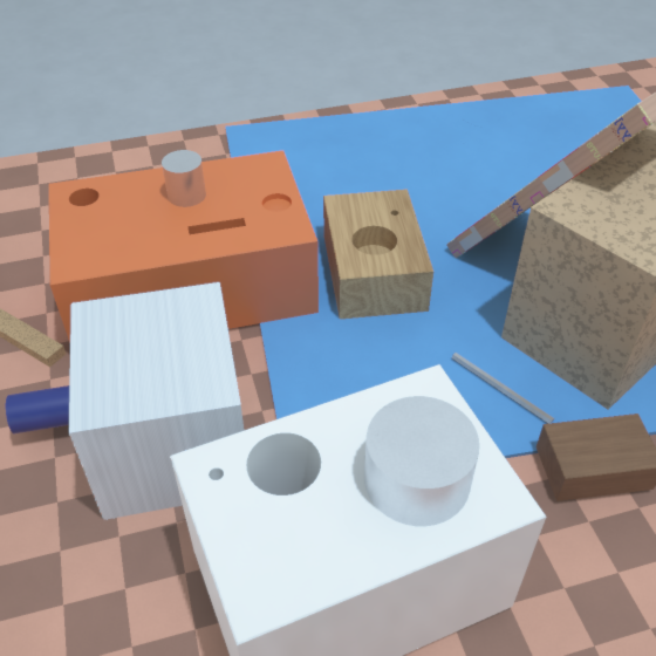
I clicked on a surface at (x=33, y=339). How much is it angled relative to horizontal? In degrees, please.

0

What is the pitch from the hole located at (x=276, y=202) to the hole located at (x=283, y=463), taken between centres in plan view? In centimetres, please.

17.5

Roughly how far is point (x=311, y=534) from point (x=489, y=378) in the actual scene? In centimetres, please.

16.3

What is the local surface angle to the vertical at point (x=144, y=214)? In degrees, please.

90

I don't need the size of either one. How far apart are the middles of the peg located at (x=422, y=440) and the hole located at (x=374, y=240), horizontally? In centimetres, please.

17.6

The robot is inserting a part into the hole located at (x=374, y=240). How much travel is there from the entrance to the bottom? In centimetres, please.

1.4

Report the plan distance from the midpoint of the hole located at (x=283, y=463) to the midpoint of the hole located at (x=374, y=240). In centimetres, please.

17.4

